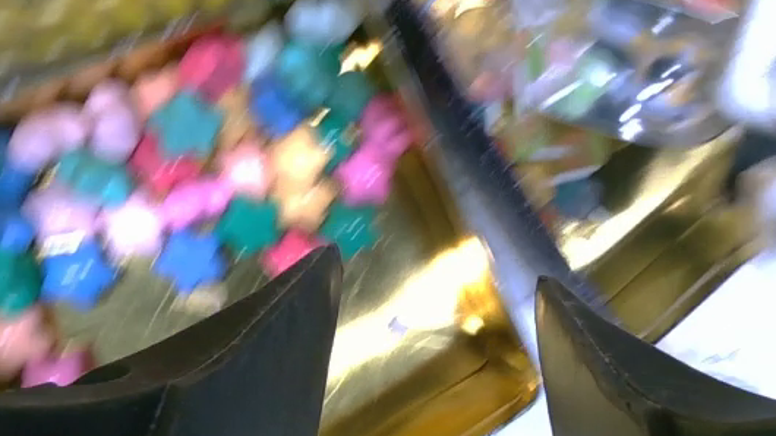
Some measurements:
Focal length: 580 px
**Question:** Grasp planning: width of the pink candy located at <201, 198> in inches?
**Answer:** 0.5

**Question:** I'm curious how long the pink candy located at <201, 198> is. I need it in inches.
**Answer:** 1.0

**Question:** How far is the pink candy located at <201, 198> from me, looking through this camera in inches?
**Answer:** 7.8

